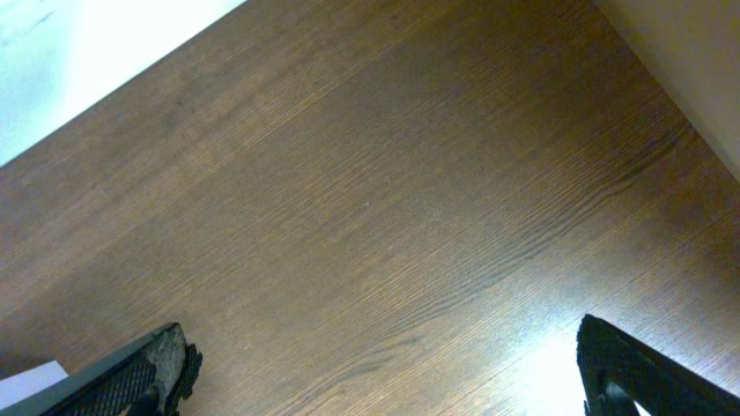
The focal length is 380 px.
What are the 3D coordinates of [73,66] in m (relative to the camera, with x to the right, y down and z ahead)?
(-0.291, -0.139, 0.369)

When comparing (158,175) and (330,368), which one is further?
(158,175)

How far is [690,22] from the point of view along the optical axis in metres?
0.342

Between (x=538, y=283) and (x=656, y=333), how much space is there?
12.8cm

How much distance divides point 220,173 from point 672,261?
19.28 inches

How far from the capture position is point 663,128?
0.399 m

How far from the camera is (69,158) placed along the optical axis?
0.422 metres

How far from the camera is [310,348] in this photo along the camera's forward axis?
15.50 inches

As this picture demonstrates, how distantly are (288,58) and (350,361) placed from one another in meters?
0.339

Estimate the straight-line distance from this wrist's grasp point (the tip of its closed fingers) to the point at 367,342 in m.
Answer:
0.316

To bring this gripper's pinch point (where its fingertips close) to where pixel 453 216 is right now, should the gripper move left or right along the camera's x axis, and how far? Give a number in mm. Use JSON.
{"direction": "right", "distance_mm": 93}

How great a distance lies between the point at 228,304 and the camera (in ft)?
1.316

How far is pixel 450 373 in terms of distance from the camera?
0.386 metres

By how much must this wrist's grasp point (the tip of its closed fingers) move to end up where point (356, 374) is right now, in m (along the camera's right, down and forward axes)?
(-0.010, 0.141, 0.295)

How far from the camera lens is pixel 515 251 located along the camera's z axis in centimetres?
39.4

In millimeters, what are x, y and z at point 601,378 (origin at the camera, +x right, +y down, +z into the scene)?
(50, 37, 80)

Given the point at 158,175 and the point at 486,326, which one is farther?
the point at 158,175

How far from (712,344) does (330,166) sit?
1.420 ft

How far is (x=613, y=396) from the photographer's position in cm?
7.9

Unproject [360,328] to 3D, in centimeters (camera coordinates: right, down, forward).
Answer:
(-0.7, 12.8, 39.3)

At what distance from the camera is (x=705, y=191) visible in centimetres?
39.1

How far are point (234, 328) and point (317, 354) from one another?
9.3cm

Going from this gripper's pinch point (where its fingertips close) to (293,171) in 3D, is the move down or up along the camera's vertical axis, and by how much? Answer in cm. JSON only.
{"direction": "up", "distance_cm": 7.3}

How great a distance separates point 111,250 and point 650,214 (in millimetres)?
582
